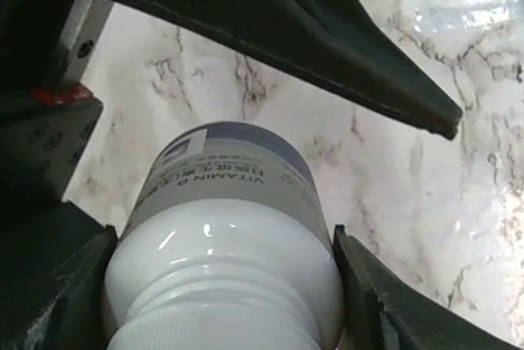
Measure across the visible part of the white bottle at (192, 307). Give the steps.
Real span ≈ 4.6 cm
Opposite edges: (104, 300), (341, 321)
Apparent span = √((341 - 104)² + (321 - 300)²) = 238 px
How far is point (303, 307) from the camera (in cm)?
10.8
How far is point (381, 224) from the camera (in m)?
0.278
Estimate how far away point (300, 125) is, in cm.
28.2
